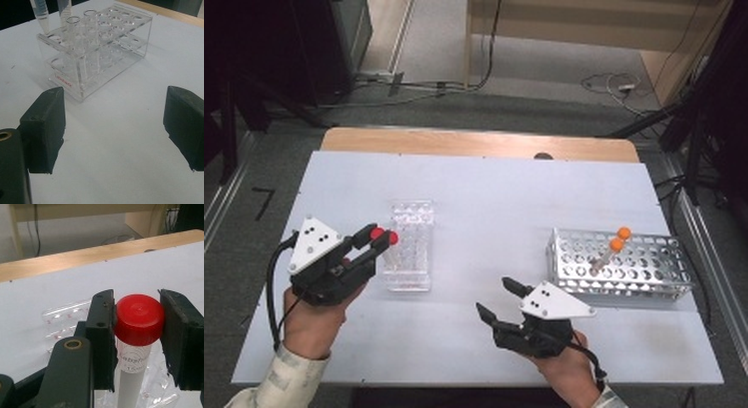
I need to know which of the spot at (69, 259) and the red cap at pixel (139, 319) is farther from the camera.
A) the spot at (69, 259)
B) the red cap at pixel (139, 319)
A
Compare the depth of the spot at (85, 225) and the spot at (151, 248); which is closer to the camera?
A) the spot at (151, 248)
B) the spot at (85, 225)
A
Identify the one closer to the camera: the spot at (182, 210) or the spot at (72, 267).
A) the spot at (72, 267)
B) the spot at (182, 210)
A
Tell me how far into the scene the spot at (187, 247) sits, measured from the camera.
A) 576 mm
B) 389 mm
A
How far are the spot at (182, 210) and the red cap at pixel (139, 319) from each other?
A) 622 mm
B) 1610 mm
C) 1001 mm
B
